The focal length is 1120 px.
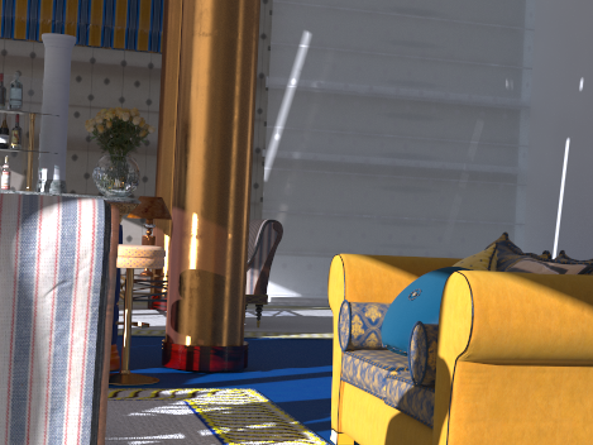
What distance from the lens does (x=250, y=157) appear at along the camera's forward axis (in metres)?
7.22

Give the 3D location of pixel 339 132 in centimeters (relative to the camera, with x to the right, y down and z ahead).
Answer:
(53, -110, 1365)

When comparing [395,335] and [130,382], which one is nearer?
[395,335]

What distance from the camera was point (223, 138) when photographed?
704 cm

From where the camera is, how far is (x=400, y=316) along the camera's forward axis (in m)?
4.27

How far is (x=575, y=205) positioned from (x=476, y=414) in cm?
982

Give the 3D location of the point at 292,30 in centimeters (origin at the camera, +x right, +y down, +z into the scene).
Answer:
(-4, -230, 1349)

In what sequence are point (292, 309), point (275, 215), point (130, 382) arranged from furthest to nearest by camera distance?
point (275, 215) → point (292, 309) → point (130, 382)

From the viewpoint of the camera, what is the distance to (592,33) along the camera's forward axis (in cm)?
1276

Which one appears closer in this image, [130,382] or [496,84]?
[130,382]

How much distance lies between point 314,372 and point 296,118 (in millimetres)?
6600

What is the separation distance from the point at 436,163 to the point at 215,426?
919cm

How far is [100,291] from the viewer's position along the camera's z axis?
8.43 ft

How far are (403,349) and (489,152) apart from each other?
33.5 feet

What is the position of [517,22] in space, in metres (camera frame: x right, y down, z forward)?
(2.83, -2.57, 14.21)

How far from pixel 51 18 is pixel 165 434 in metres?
8.79

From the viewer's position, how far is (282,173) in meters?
13.5

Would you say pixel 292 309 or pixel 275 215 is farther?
pixel 275 215

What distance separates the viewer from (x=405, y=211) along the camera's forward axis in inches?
546

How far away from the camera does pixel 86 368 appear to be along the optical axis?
2615 millimetres

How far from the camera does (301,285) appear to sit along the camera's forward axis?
1356 cm

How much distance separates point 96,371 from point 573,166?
11.1 metres

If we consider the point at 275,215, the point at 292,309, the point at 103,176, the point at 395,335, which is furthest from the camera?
the point at 275,215
